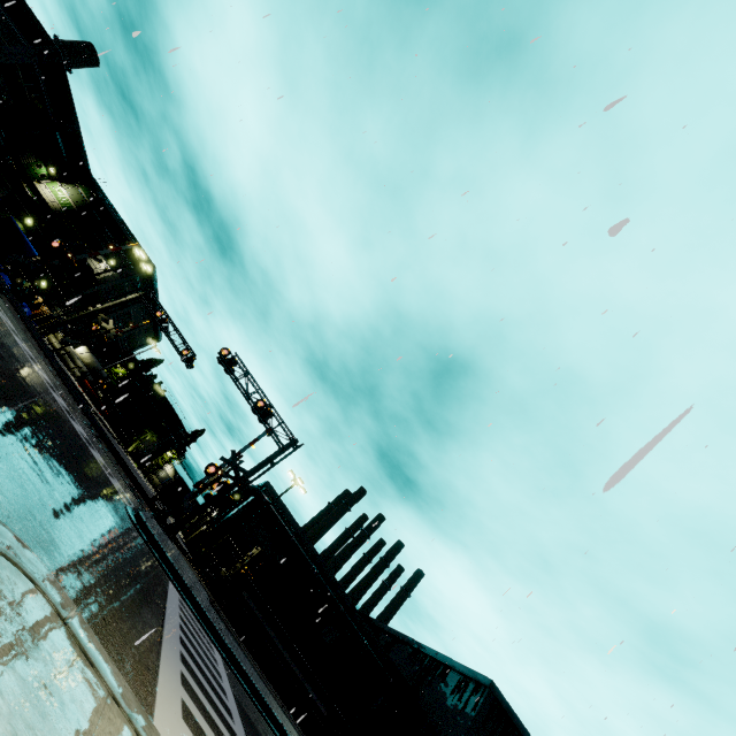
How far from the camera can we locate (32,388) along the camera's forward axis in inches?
401

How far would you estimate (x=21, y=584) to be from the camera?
2176mm

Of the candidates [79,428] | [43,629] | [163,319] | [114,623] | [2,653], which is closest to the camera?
[2,653]

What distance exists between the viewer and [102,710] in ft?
7.03

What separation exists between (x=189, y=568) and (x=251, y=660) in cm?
648

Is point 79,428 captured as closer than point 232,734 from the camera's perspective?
No

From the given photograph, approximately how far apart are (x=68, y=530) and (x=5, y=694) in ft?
14.2

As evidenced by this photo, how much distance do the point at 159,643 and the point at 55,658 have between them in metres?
4.69

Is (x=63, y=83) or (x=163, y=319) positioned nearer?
(x=163, y=319)

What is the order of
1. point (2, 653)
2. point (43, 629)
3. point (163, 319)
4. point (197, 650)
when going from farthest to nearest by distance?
1. point (163, 319)
2. point (197, 650)
3. point (43, 629)
4. point (2, 653)

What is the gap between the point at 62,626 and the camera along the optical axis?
7.65 ft

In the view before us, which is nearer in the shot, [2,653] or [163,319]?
[2,653]

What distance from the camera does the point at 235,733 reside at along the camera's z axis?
260 inches

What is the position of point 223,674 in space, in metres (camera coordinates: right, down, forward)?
(-3.81, 8.09, 9.72)

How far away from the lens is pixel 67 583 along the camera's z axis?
375 centimetres

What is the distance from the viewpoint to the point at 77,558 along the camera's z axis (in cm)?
456

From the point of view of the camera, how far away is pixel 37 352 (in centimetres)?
2056

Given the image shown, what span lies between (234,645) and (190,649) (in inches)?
344

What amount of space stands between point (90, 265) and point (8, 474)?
51.5m

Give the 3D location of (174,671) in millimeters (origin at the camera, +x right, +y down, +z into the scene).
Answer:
(-2859, 4471, 5430)

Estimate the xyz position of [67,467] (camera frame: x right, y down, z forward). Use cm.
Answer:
(-623, 206, 762)

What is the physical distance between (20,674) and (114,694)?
0.99 m

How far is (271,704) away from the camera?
1374cm
